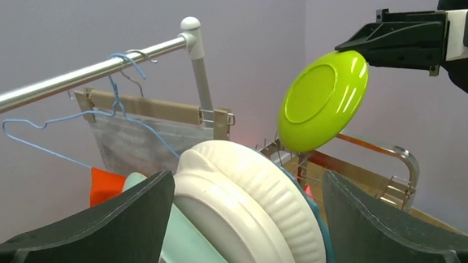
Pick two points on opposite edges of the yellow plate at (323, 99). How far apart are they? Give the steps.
True span ≈ 14.3 cm
Opposite edges: (282, 140), (364, 58)
Span in the image = √((364 − 282)² + (140 − 58)²) = 116 px
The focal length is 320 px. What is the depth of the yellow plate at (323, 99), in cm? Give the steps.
Depth = focal length × true span ÷ span in the image = 320 × 14.3 ÷ 116 = 39.4 cm
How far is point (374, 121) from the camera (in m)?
0.97
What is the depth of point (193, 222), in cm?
29.7
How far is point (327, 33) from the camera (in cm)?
96.7
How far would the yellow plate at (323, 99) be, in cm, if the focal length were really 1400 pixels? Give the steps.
Depth = focal length × true span ÷ span in the image = 1400 × 14.3 ÷ 116 = 172.6 cm
